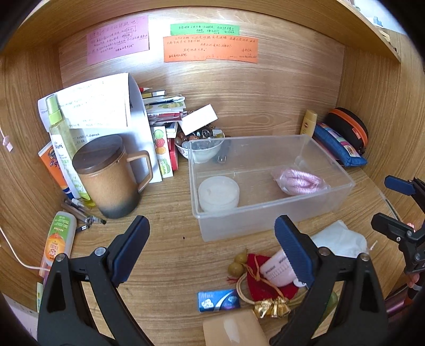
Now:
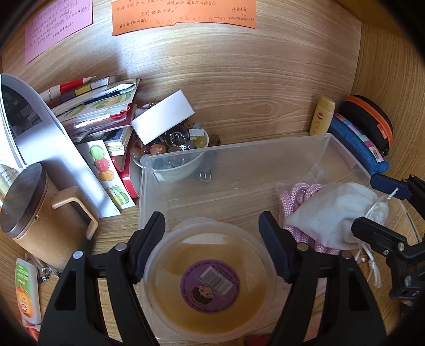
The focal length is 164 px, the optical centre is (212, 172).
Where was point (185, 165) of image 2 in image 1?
[210, 148]
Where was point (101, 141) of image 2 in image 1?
[163, 127]
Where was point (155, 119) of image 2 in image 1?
[193, 120]
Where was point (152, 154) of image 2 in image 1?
[191, 140]
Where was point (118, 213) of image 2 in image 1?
[160, 180]
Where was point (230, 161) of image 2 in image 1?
[238, 148]
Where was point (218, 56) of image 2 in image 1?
[232, 83]
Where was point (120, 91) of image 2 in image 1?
[173, 100]
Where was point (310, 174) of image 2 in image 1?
[294, 164]
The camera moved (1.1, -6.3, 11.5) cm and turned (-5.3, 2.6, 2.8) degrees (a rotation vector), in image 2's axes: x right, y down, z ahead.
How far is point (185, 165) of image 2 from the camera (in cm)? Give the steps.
In image 1: (210, 148)
Lens distortion: small
Without the rotation = (210, 148) rotated by (5.3, -2.6, -2.8) degrees = (201, 133)
Shift in y = 133 - 165 = -32 px
Pixels from centre = 133 - 172 = -39 px
Depth = (focal length · move down - pixels from centre · move ahead) / shift = (164 · (-6.3) - (-39) · 11.5) / (-32) = (-1033.2 - (-448.5)) / (-32) = -584.7 / (-32) = 18.3 cm
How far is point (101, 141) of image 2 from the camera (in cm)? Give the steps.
In image 1: (163, 127)
Lens distortion: too large to triangulate
Depth by eye ≈ 13.0 cm
